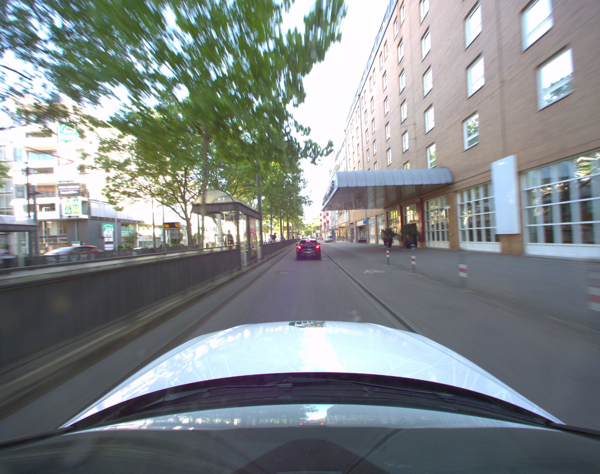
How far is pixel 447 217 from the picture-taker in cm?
1554

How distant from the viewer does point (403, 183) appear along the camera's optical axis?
46.6ft

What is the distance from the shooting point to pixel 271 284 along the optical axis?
7741 millimetres

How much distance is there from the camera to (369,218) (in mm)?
33320

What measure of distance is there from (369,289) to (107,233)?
1800 inches

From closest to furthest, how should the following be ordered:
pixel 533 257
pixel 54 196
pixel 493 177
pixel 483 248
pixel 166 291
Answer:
pixel 166 291
pixel 533 257
pixel 493 177
pixel 483 248
pixel 54 196

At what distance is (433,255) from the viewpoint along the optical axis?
42.6 ft

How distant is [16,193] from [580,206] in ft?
242

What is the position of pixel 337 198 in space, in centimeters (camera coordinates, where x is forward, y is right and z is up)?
(1763, 258, 291)

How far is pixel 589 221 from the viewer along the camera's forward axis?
7806 millimetres

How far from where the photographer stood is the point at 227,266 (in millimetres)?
7283

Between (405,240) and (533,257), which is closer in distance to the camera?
(533,257)

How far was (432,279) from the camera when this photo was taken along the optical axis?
23.0 feet

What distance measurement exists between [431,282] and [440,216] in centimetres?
1383

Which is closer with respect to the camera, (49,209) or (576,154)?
(576,154)

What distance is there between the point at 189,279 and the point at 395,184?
43.0 ft

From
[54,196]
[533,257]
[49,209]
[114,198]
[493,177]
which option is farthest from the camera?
[49,209]

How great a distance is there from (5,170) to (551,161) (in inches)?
1650

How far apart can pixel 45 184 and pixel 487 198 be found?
201 ft

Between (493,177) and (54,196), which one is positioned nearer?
(493,177)

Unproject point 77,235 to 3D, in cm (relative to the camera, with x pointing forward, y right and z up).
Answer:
(4013, -4044, 6)

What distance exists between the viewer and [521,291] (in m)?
5.08

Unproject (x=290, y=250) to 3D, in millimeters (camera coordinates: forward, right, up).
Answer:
(26241, -1583, -1675)
